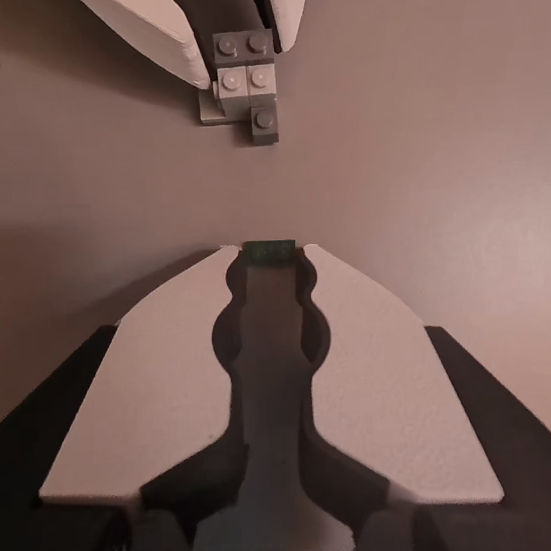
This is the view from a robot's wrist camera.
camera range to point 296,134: 0.146 m
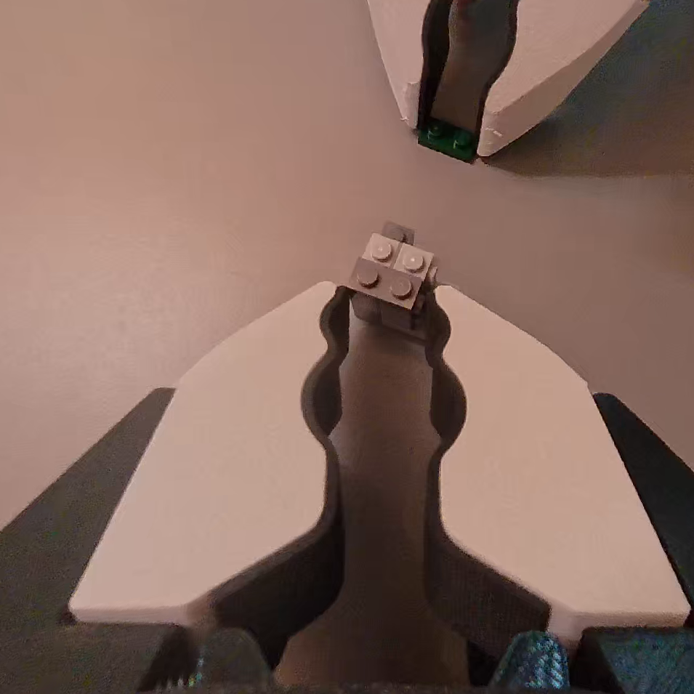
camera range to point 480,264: 0.159 m
